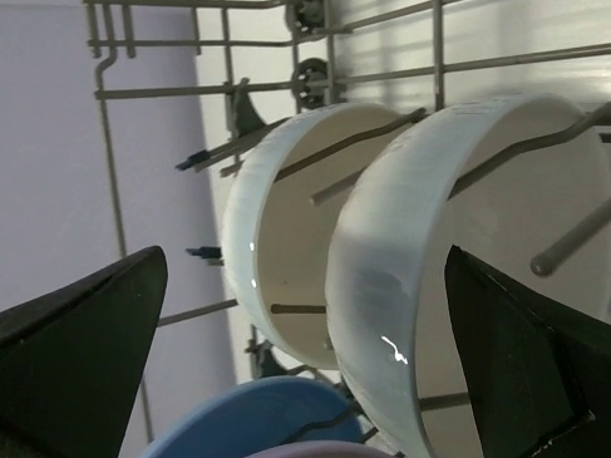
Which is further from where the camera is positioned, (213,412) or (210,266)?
(210,266)

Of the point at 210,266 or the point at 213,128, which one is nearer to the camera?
the point at 213,128

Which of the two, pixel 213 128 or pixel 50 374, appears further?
pixel 213 128

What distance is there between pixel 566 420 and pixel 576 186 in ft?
0.42

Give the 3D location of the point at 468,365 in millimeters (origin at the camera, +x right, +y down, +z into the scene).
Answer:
(42, 35, 128)

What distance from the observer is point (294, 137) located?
0.20 m

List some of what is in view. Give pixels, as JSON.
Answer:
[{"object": "tines", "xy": [587, 231]}, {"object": "white bowls", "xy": [434, 310]}]

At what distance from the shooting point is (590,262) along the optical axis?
0.627ft

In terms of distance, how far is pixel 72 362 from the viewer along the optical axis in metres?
0.10

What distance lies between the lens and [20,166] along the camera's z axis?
0.57 meters

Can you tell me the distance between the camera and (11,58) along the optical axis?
1.814 feet

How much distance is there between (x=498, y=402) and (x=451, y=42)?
0.19m

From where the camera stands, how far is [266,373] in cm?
37.3

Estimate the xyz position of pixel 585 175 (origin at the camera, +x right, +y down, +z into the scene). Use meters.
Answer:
(0.104, -0.020, 0.177)

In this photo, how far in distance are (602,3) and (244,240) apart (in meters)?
0.16

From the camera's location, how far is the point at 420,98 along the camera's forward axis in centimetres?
27.0

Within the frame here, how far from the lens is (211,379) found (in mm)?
735

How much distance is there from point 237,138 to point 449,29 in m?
0.15
